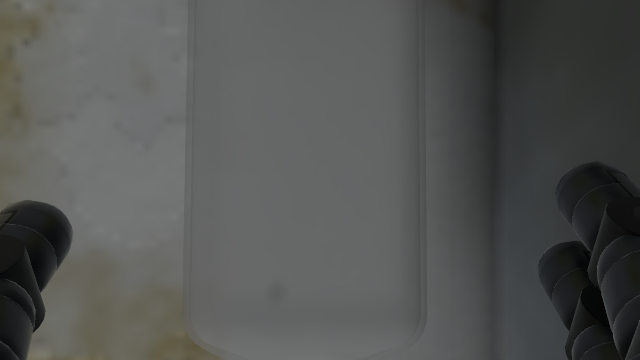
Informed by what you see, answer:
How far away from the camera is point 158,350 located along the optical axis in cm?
19.5

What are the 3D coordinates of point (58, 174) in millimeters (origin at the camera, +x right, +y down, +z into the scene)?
(-90, -2, 188)

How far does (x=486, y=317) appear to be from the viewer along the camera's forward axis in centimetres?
22.5

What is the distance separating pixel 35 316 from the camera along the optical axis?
0.102 meters

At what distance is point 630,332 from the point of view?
0.075 meters

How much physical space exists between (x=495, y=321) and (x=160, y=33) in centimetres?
17.2

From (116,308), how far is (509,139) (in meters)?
0.160

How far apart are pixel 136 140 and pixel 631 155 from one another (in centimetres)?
15.8

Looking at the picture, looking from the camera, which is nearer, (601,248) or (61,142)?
(601,248)

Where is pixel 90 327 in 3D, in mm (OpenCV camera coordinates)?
(-79, 51, 190)

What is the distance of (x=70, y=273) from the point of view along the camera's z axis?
7.43 inches

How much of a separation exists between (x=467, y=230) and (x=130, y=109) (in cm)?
13.8

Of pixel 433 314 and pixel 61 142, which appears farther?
pixel 433 314

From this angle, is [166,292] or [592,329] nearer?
[592,329]

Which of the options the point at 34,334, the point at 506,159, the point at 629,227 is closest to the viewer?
the point at 629,227

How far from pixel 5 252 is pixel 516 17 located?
0.623 ft

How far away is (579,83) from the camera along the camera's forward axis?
177 millimetres

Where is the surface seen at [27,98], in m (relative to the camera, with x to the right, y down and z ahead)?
(-0.099, -0.028, 0.187)

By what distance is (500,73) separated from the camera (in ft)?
0.729

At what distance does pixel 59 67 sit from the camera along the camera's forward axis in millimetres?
189

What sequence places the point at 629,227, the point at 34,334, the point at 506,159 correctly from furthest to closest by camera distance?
1. the point at 506,159
2. the point at 34,334
3. the point at 629,227

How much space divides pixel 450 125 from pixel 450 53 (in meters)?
0.029

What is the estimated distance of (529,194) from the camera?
0.665ft
